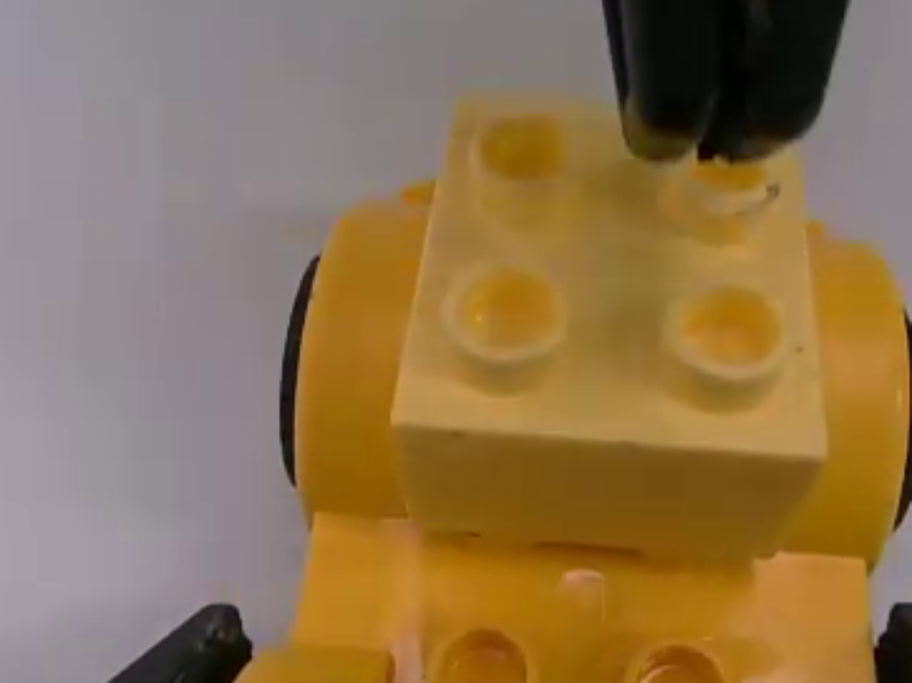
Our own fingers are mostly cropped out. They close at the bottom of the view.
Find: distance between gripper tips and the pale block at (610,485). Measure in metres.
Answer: about 0.03 m
